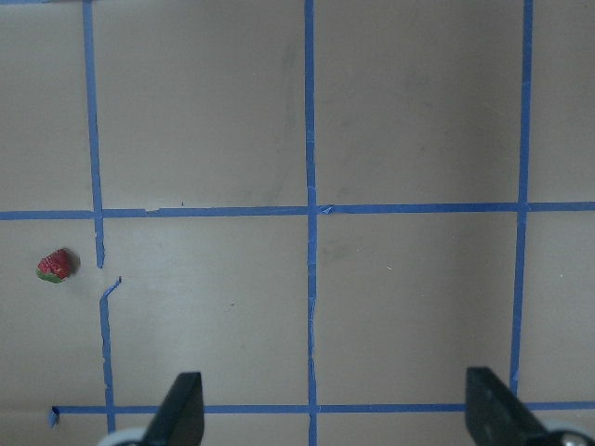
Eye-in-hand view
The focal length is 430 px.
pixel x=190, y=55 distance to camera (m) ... 0.468
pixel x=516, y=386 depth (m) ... 0.503
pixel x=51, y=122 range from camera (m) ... 0.479
